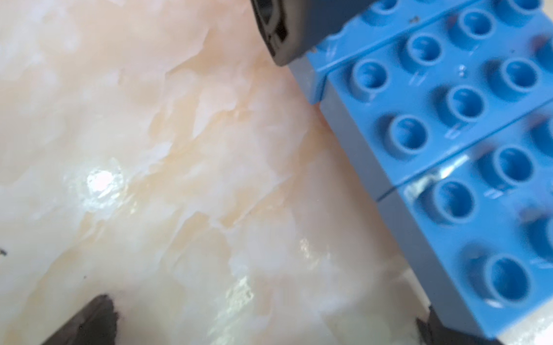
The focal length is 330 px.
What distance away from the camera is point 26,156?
11.8 centimetres

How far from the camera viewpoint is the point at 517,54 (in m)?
0.078

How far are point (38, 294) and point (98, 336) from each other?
0.108ft

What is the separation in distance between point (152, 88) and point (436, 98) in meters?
0.100

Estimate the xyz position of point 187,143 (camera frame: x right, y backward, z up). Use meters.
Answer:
(-0.032, -0.119, 0.011)

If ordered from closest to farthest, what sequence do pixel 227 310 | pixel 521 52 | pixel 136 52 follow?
pixel 521 52
pixel 227 310
pixel 136 52

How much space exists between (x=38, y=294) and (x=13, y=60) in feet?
0.287

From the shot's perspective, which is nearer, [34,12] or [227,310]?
[227,310]

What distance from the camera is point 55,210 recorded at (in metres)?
0.114

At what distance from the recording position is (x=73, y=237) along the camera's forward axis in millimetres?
112

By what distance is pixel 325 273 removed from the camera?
108 mm

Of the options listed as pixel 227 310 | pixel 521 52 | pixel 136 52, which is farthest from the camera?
pixel 136 52

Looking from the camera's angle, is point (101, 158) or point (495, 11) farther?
point (101, 158)

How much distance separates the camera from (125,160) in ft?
0.386

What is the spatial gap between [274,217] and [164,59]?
0.241 feet

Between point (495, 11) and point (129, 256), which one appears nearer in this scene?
point (495, 11)

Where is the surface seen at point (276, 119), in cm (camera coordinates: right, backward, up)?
(0.0, -12.1, 1.9)

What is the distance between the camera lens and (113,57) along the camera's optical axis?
5.04 inches

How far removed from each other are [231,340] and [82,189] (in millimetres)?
68

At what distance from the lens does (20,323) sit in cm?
10.6

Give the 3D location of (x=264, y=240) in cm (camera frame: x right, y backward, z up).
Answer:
(-0.4, -11.1, -2.0)

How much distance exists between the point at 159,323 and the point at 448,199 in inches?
3.44

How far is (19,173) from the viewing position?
0.117 m
